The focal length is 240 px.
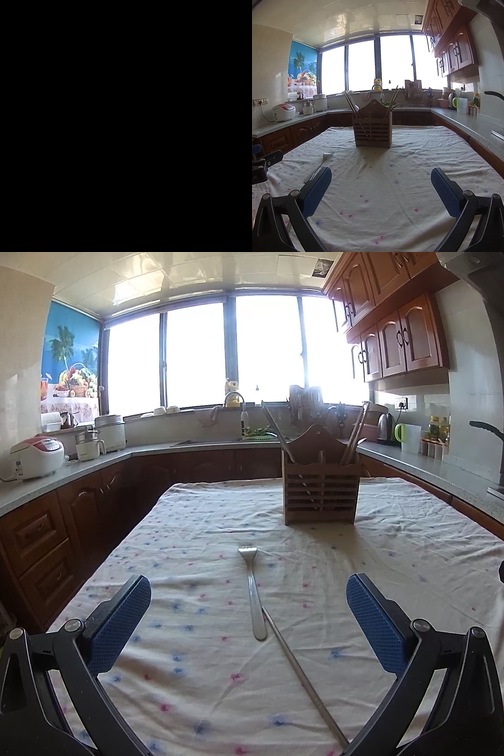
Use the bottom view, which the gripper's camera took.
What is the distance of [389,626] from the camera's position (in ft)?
0.213

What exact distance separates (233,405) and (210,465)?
684mm

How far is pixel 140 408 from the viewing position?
203.4cm

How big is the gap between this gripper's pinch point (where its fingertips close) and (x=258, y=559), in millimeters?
215

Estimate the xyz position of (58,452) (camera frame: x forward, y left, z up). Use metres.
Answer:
(0.940, 1.016, 0.280)

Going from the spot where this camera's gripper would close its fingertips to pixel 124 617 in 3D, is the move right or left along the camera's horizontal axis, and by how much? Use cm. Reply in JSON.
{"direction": "left", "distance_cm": 4.7}

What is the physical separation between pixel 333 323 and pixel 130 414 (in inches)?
83.13

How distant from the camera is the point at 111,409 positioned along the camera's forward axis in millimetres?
2024

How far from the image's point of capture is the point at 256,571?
0.312 m

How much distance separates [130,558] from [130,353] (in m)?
2.421

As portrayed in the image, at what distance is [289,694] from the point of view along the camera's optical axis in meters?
0.144

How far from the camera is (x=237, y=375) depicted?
1.925m

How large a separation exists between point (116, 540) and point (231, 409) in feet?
4.307

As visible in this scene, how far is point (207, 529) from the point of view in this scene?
1.432 feet

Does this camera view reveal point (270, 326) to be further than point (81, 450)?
Yes

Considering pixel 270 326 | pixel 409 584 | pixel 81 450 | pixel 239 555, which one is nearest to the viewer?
pixel 409 584

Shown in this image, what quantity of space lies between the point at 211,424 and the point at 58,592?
1.626m

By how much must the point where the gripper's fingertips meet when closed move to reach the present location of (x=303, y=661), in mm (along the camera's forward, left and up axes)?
(45, -50, -103)

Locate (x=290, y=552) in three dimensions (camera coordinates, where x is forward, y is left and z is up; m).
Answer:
(0.356, -0.057, -0.073)

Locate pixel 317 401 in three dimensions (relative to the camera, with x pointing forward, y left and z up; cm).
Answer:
(164.6, -49.9, 77.6)

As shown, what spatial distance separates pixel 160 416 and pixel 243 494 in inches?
65.29

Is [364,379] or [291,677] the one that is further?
[364,379]

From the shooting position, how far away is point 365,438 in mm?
1647

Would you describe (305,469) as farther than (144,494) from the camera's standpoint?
No

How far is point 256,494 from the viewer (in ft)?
2.054

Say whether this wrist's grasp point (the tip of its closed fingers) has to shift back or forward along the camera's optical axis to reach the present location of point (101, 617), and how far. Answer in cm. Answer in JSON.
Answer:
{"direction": "back", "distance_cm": 6.4}

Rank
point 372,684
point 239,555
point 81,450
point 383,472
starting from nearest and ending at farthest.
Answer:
1. point 372,684
2. point 239,555
3. point 383,472
4. point 81,450
